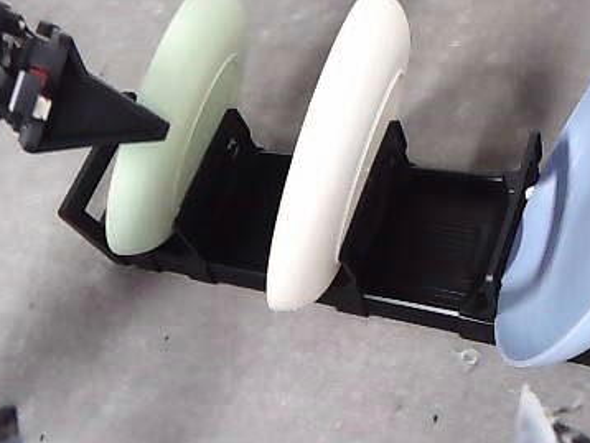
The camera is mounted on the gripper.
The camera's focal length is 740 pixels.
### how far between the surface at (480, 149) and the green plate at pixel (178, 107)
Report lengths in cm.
22.9

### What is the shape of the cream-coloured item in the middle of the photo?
It is round and shallow, although it is seen nearly edge-on.

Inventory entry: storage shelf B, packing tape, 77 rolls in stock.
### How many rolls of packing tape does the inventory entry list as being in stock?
The entry lists 77 rolls of packing tape in stock.

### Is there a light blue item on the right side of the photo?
Yes, a light blue item is visible on the right side.

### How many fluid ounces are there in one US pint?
16 US fluid ounces

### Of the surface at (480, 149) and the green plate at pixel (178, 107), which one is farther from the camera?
surface at (480, 149)

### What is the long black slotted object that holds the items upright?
A dish rack

